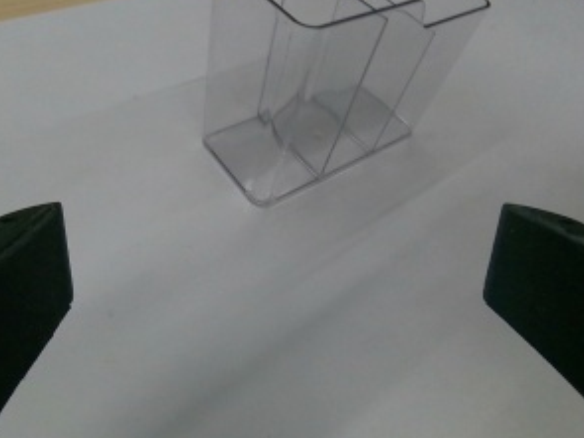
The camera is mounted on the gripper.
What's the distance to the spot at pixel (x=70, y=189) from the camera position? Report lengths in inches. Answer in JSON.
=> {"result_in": 8.1}
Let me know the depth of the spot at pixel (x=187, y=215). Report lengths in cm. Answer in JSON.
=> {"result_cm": 21.3}
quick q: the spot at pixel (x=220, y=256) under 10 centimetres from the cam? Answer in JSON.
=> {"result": false}
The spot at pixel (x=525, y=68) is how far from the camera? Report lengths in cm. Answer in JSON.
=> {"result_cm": 36.4}
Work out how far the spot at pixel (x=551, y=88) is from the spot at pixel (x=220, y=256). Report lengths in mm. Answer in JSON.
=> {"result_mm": 304}
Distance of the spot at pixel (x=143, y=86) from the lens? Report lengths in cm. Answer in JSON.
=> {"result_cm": 26.1}
